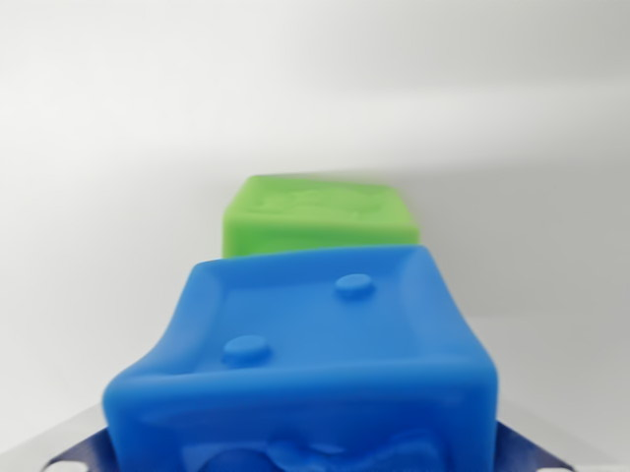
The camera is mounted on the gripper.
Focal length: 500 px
Going by depth from the camera, is the surface at x=298, y=244 the nearer one relative to the surface at x=422, y=30?
A. Yes B. No
A. Yes

Need depth of the surface at x=130, y=271 from the camera.
A. 189 millimeters B. 409 millimeters C. 41 millimeters D. 88 millimeters
A. 189 millimeters

Tell me the distance between the camera and the surface at x=430, y=99.
A. 81 millimeters B. 172 millimeters
B. 172 millimeters

Camera-to-surface at x=589, y=436 range?
A. 109 millimeters B. 211 millimeters
B. 211 millimeters

I'm wondering how far the surface at x=430, y=99 is from the surface at x=130, y=271.
A. 68 millimeters B. 127 millimeters
B. 127 millimeters

Let me know the depth of the surface at x=259, y=390.
A. 116 millimeters B. 73 millimeters C. 46 millimeters
B. 73 millimeters

depth of the surface at x=410, y=411
A. 75 millimeters B. 53 millimeters
A. 75 millimeters

